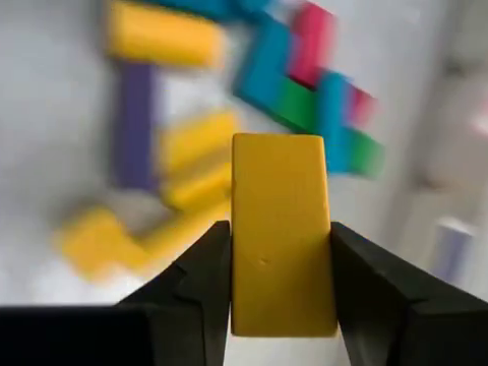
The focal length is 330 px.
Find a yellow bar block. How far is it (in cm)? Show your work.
Location: (279, 229)
Edge pixels: (284, 134), (284, 337)
Size in the image = 337 - 134 = 203 px
Actual size ≈ 5.8 cm
Depth = focal length * actual size / size in the image = 330 * 5.8 / 203 = 9.4 cm
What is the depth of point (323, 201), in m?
0.10
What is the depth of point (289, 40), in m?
0.24
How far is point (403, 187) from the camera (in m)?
0.34
